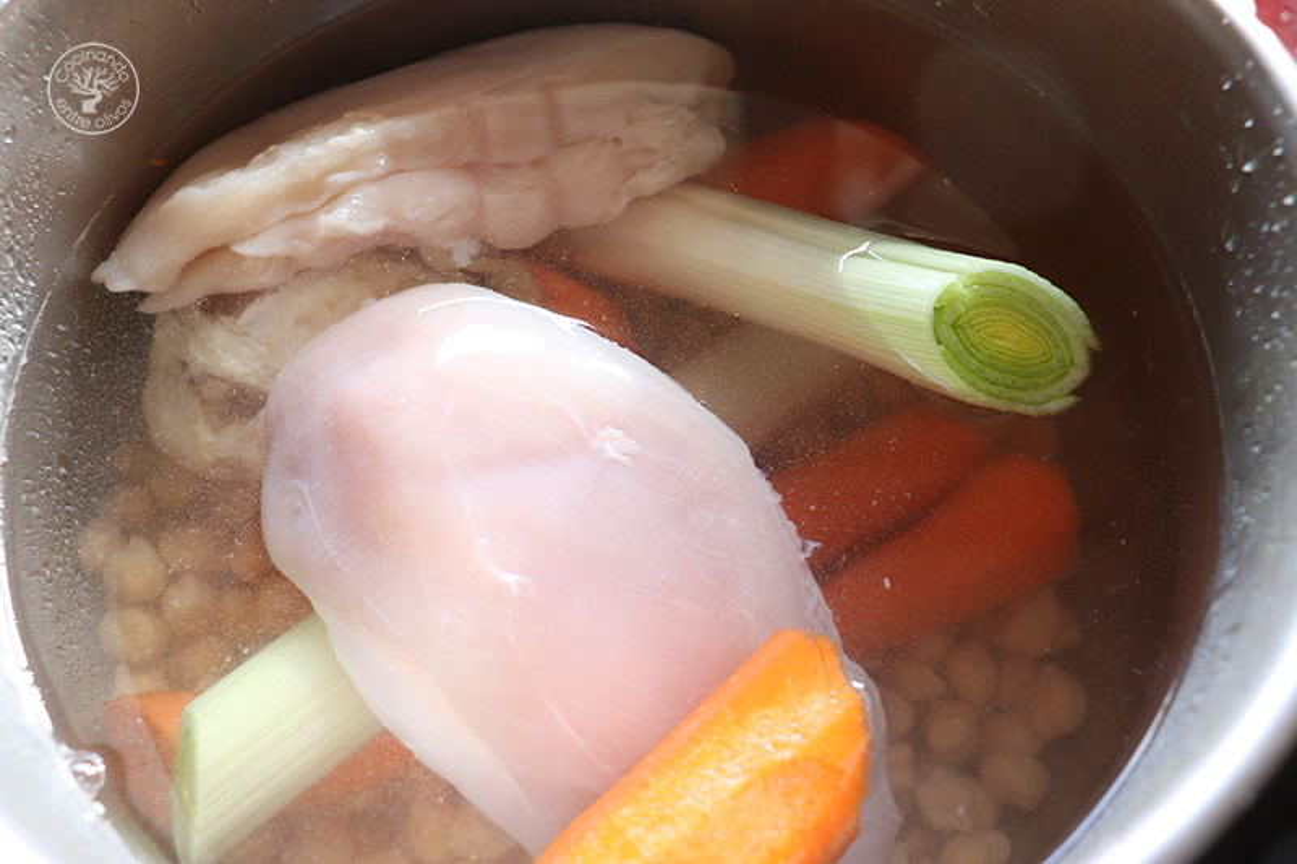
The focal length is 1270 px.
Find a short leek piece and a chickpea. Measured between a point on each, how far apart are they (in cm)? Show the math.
Short leek piece: pixel (853, 295), depth ≈ 23.4 cm
Chickpea: pixel (955, 803), depth ≈ 21.5 cm
Offset across the image ≈ 8.9 cm
Depth offset = 23.4 - 21.5 = 1.9 cm
Total distance = √(offset across the image² + depth offset²) = √(8.9² + 1.9²) = 9.1 cm
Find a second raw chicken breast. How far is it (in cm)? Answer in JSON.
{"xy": [521, 543], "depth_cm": 20.0}
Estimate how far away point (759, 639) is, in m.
0.206
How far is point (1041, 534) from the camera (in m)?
0.228
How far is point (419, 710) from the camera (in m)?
0.202
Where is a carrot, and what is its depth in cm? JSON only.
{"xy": [162, 733], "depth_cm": 21.5}
